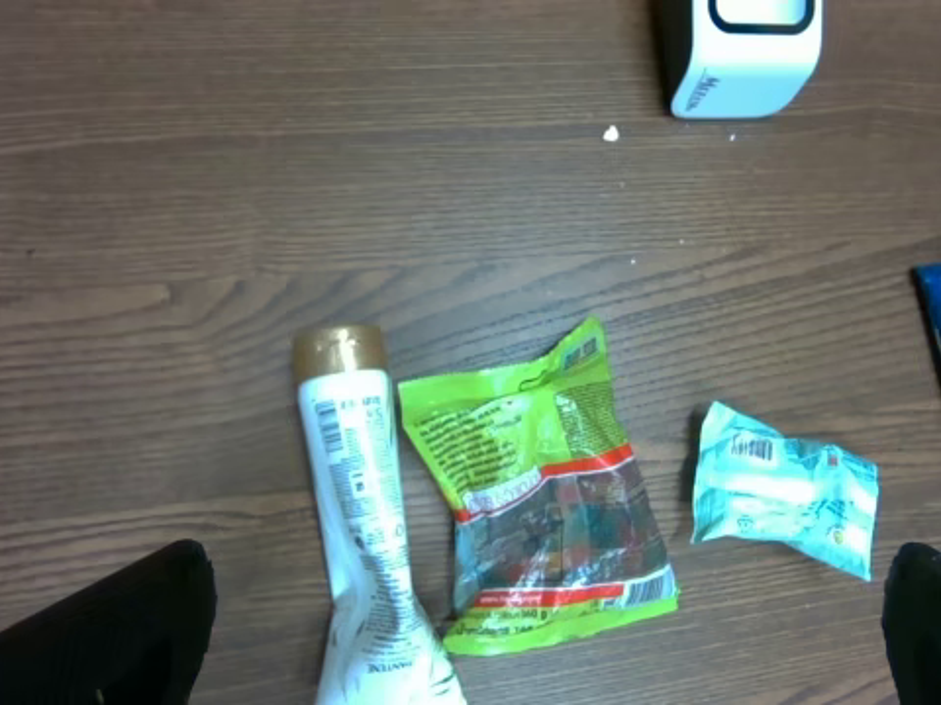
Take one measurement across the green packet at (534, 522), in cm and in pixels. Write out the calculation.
True size ≈ 15.3 cm
Edges: (491, 371), (568, 638)
Size in pixels = sqrt((568 - 491)^2 + (638 - 371)^2) = 278 px
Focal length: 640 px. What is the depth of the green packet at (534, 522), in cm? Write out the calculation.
Depth = focal length * true size / size in pixels = 640 * 15.3 / 278 = 35.2 cm
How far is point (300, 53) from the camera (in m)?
0.40
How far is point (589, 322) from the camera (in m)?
0.38
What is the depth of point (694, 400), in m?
0.41
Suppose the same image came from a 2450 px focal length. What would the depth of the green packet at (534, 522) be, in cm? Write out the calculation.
Depth = focal length * true size / size in pixels = 2450 * 15.3 / 278 = 134.8 cm
